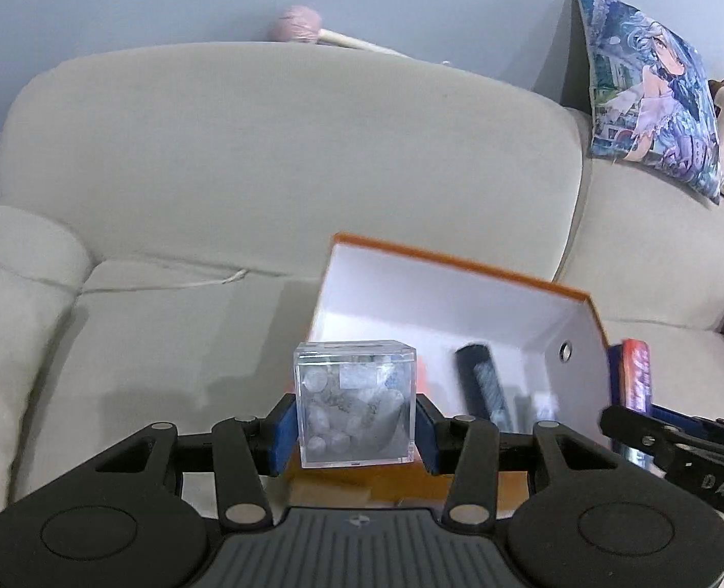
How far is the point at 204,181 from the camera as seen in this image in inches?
18.00

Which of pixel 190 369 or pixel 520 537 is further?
pixel 190 369

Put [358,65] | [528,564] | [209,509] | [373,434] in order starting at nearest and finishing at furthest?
[528,564]
[373,434]
[209,509]
[358,65]

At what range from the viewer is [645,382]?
6.89 inches

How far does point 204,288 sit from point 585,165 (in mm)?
580

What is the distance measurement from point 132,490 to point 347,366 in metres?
0.09

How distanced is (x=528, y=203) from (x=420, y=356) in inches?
10.60

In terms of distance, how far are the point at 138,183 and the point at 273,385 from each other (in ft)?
1.11

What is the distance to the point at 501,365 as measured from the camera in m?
0.44

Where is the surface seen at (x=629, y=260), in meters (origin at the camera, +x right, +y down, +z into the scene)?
(0.459, -0.065, 0.537)

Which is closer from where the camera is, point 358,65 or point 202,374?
point 202,374

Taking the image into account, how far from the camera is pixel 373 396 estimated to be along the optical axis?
5.31 inches

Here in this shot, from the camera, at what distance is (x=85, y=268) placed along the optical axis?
1.544 ft

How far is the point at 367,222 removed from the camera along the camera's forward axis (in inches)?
19.43

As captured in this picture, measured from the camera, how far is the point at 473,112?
44.8 cm

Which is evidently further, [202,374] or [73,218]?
[73,218]

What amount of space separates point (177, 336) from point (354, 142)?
1.043ft

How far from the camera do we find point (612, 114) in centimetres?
43.8

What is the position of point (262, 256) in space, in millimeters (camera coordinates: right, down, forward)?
(-135, -51, 506)

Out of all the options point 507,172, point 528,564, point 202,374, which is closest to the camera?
point 528,564

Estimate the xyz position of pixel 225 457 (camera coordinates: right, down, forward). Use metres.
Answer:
(-0.032, 0.038, 0.080)

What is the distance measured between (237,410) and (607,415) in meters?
0.32

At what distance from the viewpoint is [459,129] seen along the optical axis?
0.45 m
